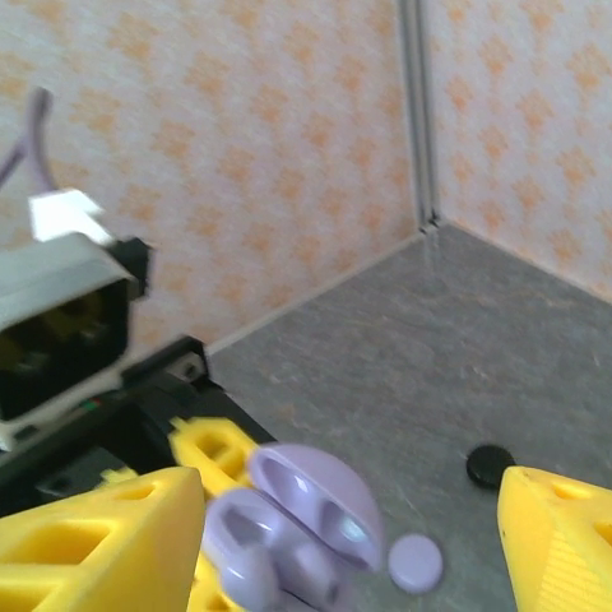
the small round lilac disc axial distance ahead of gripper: 22.9 centimeters
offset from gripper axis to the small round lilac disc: 5.8 centimeters right, then 33.3 centimeters down
